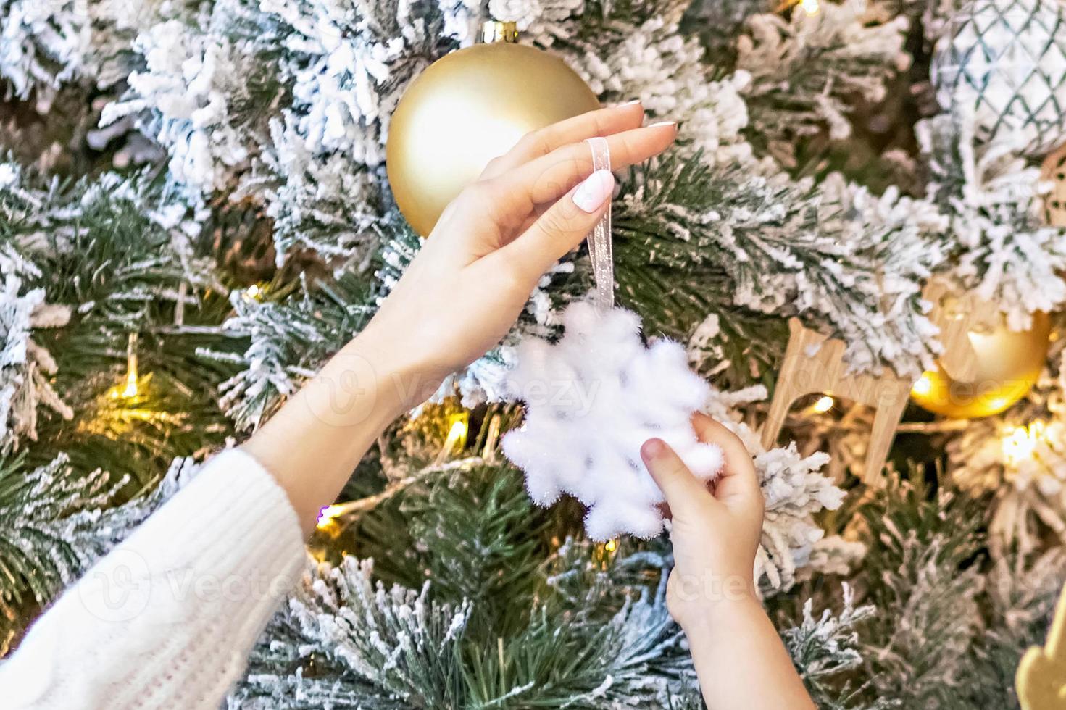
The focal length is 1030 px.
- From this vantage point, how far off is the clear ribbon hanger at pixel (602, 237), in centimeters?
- 48.4 centimeters.
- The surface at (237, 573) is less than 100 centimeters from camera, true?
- Yes.
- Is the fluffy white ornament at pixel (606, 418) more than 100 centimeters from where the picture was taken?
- No.
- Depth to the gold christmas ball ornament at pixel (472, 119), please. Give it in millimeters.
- 459 millimeters.
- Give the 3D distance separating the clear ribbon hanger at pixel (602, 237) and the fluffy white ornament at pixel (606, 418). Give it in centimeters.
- 8.6 centimeters.
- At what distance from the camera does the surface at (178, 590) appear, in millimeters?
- 409 millimeters.
